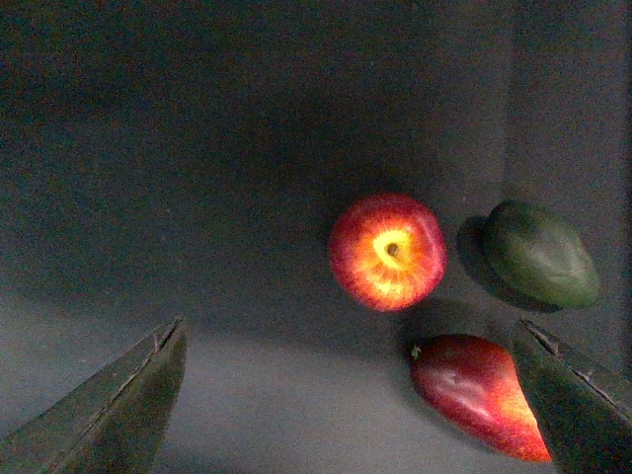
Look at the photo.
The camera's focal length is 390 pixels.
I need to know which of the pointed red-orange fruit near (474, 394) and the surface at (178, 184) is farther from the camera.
The surface at (178, 184)
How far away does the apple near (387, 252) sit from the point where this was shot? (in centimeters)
25.7 centimeters
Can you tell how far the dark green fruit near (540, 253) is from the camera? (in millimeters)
277 millimeters
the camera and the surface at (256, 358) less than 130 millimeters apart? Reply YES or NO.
NO
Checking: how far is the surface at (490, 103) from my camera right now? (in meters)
0.343 meters
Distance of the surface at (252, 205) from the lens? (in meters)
0.315 meters
